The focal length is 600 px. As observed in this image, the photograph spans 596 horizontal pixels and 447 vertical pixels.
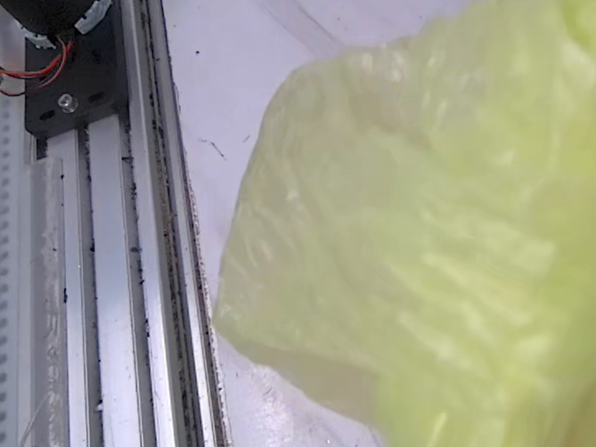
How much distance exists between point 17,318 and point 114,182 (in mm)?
93

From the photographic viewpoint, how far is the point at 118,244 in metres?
0.416

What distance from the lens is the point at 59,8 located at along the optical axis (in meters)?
0.466

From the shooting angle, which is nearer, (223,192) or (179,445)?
(179,445)

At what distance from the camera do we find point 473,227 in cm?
6.5

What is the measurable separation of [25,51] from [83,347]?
226mm

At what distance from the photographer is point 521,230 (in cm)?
6.1

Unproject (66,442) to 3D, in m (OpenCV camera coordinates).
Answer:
(-0.118, 0.110, 0.372)

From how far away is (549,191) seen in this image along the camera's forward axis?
0.059 metres

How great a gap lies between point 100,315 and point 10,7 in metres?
0.212

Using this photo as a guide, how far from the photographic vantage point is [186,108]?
44.2 cm

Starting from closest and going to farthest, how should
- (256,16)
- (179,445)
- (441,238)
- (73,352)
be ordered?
(441,238) < (179,445) < (73,352) < (256,16)

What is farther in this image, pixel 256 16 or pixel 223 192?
pixel 256 16

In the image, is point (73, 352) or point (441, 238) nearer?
point (441, 238)

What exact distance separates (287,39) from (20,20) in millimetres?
186

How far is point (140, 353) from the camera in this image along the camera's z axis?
382 millimetres

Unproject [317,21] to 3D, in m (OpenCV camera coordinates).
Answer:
(0.017, -0.134, 0.431)

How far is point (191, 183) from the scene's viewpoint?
0.416 metres

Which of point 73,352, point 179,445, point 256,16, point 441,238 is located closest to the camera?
point 441,238

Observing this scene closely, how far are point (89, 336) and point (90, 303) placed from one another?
20mm

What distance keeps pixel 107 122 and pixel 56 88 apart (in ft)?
0.147

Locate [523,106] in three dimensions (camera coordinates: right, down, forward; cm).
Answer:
(2.5, -1.2, 6.3)

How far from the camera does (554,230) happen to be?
0.059 m
